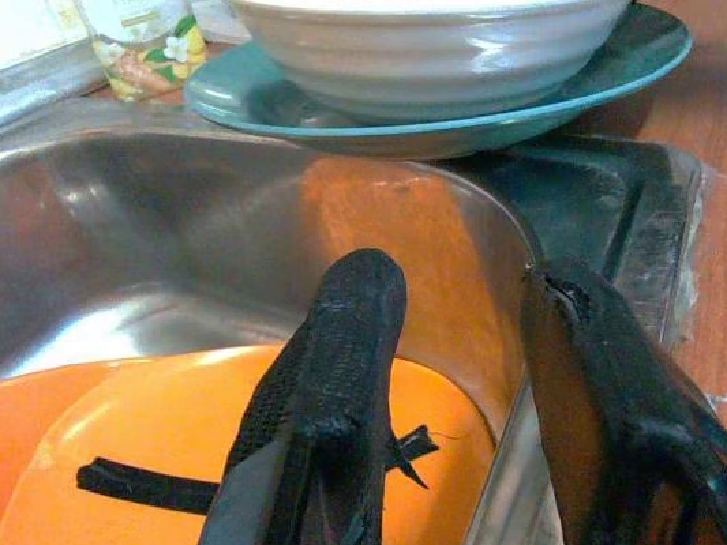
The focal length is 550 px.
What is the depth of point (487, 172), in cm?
24.0
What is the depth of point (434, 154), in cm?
22.7
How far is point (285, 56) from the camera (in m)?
0.193
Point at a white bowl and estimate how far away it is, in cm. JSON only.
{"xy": [430, 29], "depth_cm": 16.5}
